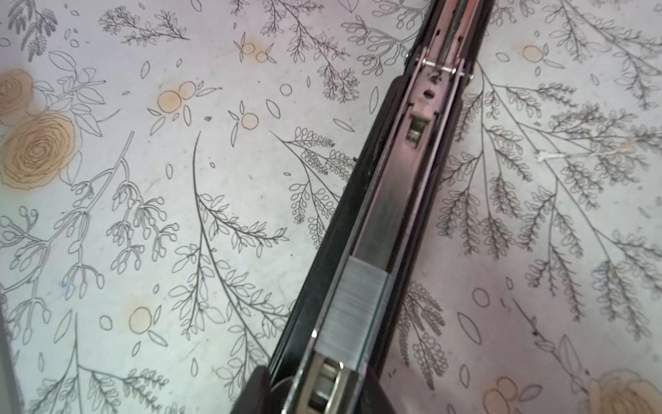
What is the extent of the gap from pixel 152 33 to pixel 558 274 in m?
0.215

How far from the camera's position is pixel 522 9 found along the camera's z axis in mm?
161

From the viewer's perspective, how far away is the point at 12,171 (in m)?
0.136

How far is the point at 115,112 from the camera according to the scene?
0.476 feet

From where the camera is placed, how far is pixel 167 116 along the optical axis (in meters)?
0.144

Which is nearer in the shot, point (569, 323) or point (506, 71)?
point (569, 323)

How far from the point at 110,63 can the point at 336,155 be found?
12.8 centimetres

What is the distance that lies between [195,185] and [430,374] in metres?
0.116

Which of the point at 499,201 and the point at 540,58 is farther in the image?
the point at 540,58

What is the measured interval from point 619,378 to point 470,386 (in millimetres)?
49

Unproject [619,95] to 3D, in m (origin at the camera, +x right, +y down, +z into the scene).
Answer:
(0.126, -0.046, 0.145)

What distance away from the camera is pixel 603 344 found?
0.373 feet

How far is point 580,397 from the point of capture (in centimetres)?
10.9

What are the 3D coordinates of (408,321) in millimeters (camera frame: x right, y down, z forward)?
(28, 39, 116)

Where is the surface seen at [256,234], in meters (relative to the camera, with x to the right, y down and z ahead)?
(-0.031, 0.011, 0.126)

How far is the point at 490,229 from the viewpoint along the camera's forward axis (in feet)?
0.414

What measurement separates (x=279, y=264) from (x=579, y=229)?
0.117 metres

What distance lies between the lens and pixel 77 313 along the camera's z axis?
0.384 feet

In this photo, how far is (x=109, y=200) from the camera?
131 mm

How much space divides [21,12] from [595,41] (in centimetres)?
30.4

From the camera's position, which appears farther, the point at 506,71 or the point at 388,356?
the point at 506,71
